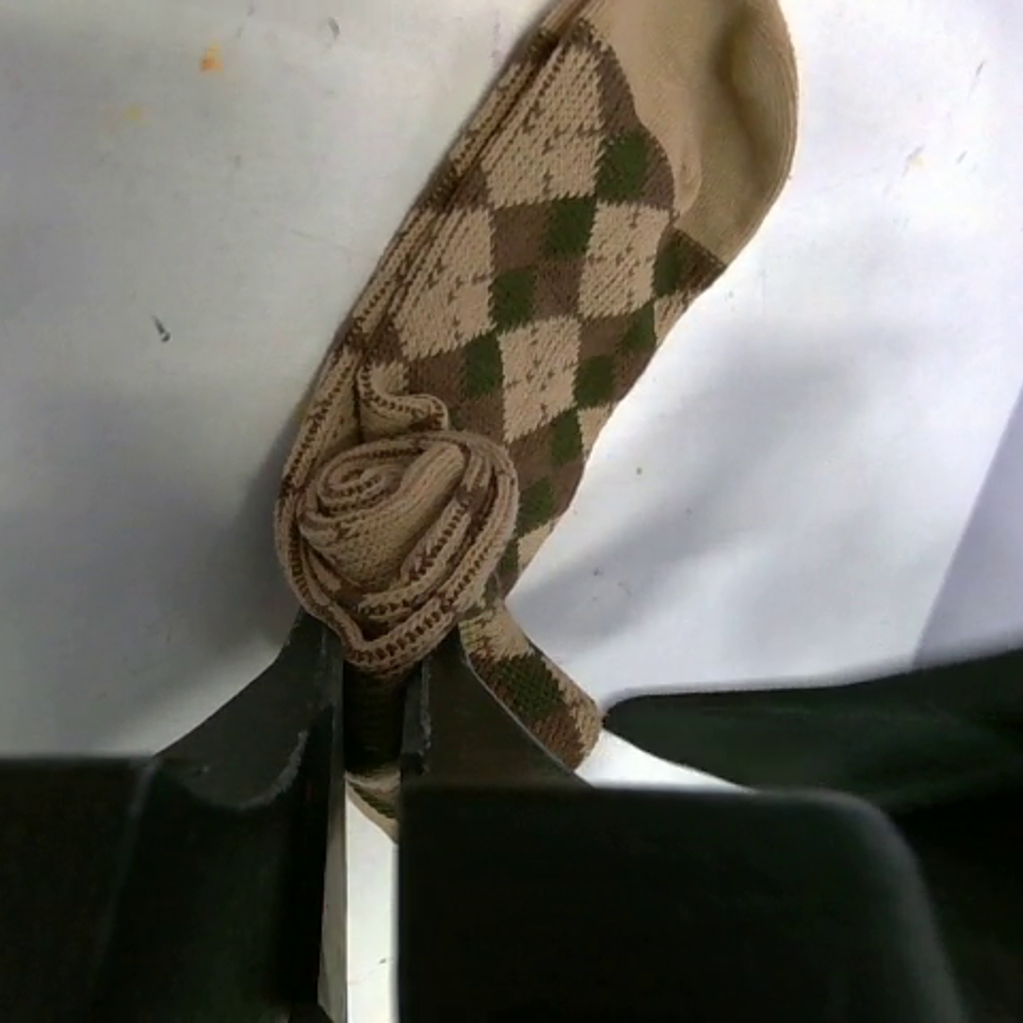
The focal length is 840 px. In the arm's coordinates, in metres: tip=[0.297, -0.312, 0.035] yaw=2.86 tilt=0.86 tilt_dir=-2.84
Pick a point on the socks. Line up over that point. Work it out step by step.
Socks: pixel (536, 363)
Spot straight below the gripper: (297, 559)
Offset right in the picture ~ 0.051 m
Offset up in the picture ~ 0.033 m
Picture right, in the arm's axes = (cos(yaw), sin(yaw)) = (cos(2.86), sin(2.86)) = (-0.961, 0.278)
Picture up, in the arm's axes = (-sin(yaw), cos(yaw)) = (-0.278, -0.961)
Move = offset right * picture right + offset up * picture up = 0.051 * (-0.961, 0.278) + 0.033 * (-0.278, -0.961) = (-0.058, -0.018) m
Target = tip + move = (0.297, -0.312) + (-0.058, -0.018) = (0.239, -0.330) m
Distance to move = sqrt((-0.058)**2 + (-0.018)**2) = 0.061 m
Lined up already (within 0.02 m)? 0.061 >= 0.02, so no
